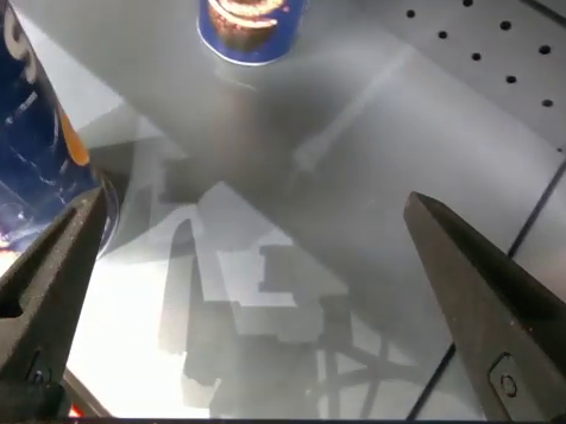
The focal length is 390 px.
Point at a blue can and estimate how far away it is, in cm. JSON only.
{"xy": [247, 27], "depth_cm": 22.8}
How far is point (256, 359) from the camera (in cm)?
19.5
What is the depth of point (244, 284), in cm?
20.9
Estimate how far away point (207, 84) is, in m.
0.262
